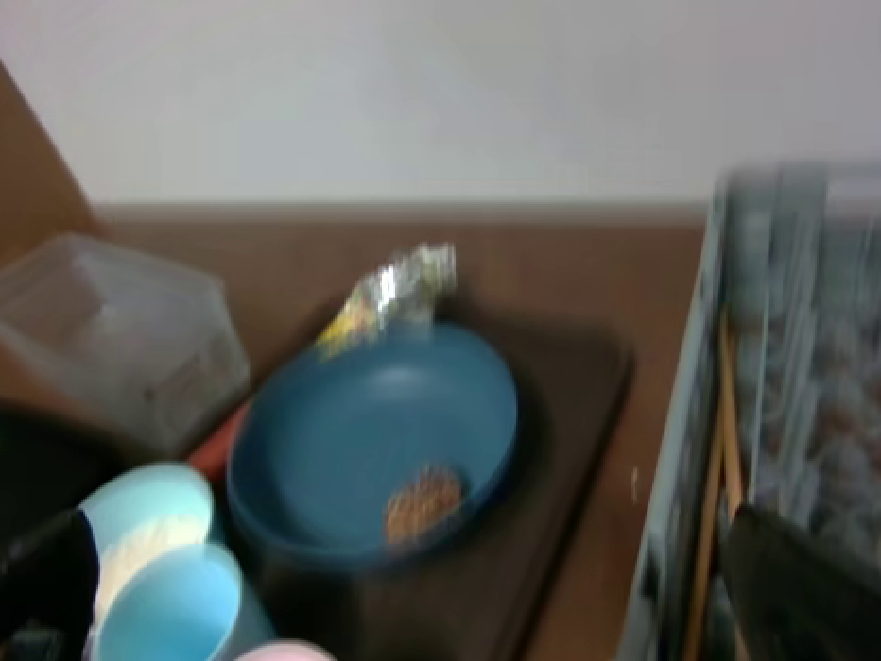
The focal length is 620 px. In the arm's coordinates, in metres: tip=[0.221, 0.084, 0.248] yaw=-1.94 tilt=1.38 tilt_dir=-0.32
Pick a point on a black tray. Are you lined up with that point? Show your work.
Black tray: at (426, 620)
Spot straight below the gripper: below the image
Error right in the image ≈ -0.060 m
Error up in the image ≈ 0.132 m
Image right, in the arm's axes = (cos(yaw), sin(yaw)) = (cos(-1.94), sin(-1.94)) = (-0.361, -0.933)
Image up, in the arm's axes = (-sin(yaw), cos(yaw)) = (0.933, -0.361)
Move = error right × image right + error up × image up = -0.060 × (-0.361, -0.933) + 0.132 × (0.933, -0.361) = (0.145, 0.008) m
New position = tip + move = (0.221, 0.084) + (0.145, 0.008) = (0.366, 0.092) m
Distance to move = √(0.145² + 0.008²) = 0.145 m
Lined up (within 0.02 m)? 0.145 ≥ 0.02, so no
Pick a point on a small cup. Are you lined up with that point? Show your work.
Small cup: at (186, 620)
Spot straight below the gripper: below the image
Error right in the image ≈ -0.178 m
Error up in the image ≈ 0.118 m
Image right, in the arm's axes = (cos(yaw), sin(yaw)) = (cos(-1.94), sin(-1.94)) = (-0.361, -0.933)
Image up, in the arm's axes = (-sin(yaw), cos(yaw)) = (0.933, -0.361)
Move = error right × image right + error up × image up = -0.178 × (-0.361, -0.933) + 0.118 × (0.933, -0.361) = (0.174, 0.123) m
New position = tip + move = (0.221, 0.084) + (0.174, 0.123) = (0.395, 0.207) m
Distance to move = √(0.174² + 0.123²) = 0.213 m
Lined up (within 0.02 m)? 0.213 ≥ 0.02, so no
